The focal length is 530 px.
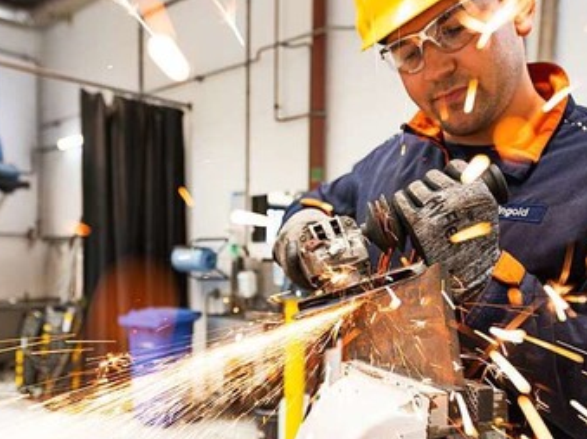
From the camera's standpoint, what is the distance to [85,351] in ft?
18.0

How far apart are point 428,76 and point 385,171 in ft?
1.06

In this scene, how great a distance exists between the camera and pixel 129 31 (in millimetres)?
6375

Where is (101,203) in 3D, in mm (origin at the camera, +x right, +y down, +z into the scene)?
(-1962, -168, 5176)

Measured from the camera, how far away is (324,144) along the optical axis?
180 inches

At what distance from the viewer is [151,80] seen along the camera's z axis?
6157mm

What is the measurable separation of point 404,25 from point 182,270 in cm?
436

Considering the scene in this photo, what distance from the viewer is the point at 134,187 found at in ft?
17.8

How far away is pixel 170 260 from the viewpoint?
18.2ft

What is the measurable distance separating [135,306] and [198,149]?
5.93 feet

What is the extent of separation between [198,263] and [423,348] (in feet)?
13.9

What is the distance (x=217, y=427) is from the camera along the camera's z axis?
4.69 metres

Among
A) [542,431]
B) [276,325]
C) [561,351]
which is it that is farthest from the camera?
[276,325]

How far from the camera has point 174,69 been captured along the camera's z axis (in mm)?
5862

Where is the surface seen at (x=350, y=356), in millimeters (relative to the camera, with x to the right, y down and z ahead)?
(101, 257, 1008)

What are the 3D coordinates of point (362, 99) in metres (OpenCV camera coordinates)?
(0.52, -0.96, 4.35)

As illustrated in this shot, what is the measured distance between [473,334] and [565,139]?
19.1 inches

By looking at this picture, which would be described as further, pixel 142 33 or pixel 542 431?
pixel 142 33

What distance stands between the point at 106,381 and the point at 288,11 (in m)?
3.49

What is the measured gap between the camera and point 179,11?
227 inches

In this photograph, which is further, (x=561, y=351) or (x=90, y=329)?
(x=90, y=329)

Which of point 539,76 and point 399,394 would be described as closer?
point 399,394

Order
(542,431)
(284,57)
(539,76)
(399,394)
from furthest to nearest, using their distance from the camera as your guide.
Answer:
(284,57), (539,76), (542,431), (399,394)
